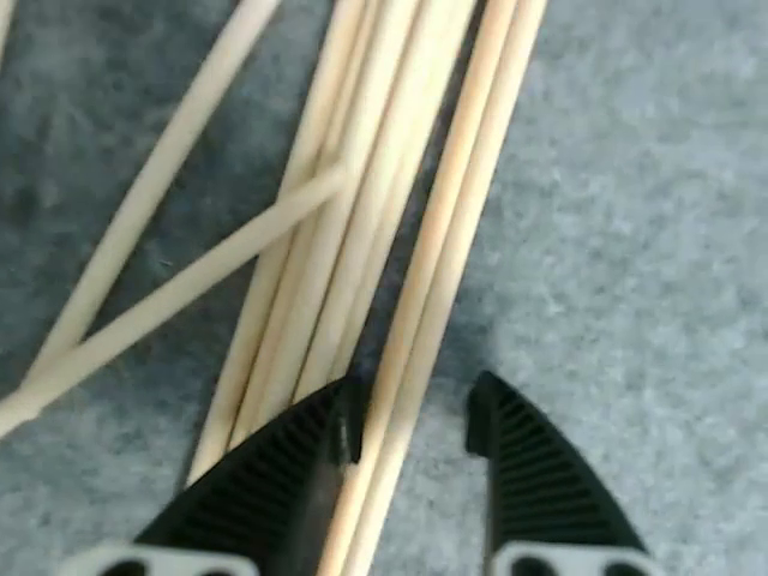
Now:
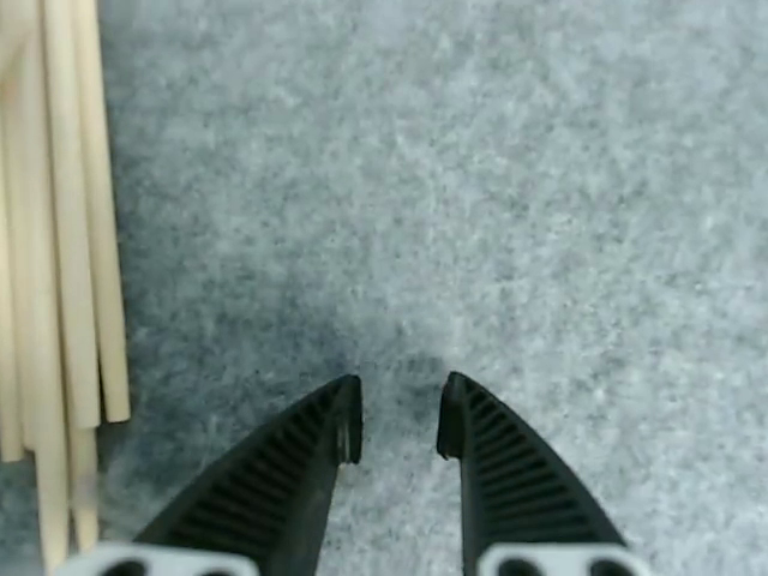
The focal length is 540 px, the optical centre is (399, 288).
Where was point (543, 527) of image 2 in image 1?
on the gripper
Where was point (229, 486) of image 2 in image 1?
on the gripper
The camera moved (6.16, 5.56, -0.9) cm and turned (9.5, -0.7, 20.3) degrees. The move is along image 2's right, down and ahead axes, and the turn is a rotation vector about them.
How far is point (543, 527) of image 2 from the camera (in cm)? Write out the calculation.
Match in image 1: it moves with the camera, so can't triangulate
Depth by eye ~ 8.2 cm
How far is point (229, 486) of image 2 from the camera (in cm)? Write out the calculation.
Match in image 1: it moves with the camera, so can't triangulate
Depth by eye ~ 8.9 cm
